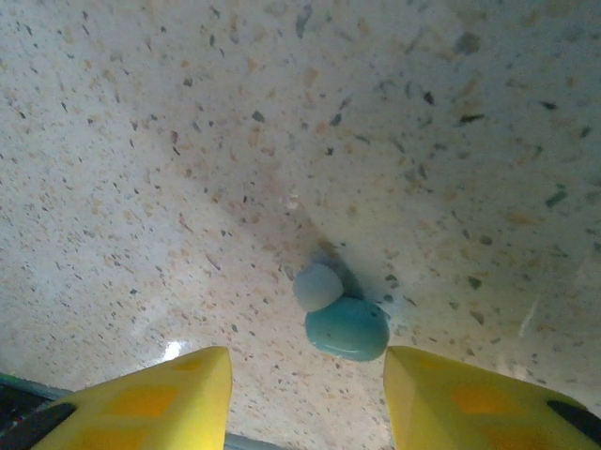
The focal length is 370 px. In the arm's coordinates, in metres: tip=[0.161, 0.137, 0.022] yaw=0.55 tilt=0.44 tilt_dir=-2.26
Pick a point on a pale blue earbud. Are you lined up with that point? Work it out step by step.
Pale blue earbud: pixel (317, 287)
Where the gripper would land: (330, 320)
Error right in the image ~ 0.000 m
Error up in the image ~ 0.020 m
Image right, in the arm's axes = (cos(yaw), sin(yaw)) = (cos(0.55), sin(0.55)) = (0.853, 0.523)
Image up, in the arm's axes = (-sin(yaw), cos(yaw)) = (-0.523, 0.853)
Move = error right * image right + error up * image up = 0.000 * (0.853, 0.523) + 0.020 * (-0.523, 0.853) = (-0.010, 0.017) m
Target = tip + move = (0.161, 0.137) + (-0.010, 0.017) = (0.151, 0.154) m
Distance to move = sqrt((-0.010)**2 + 0.017**2) = 0.01972 m
Lined up (within 0.02 m)? 0.01972 < 0.02, so yes
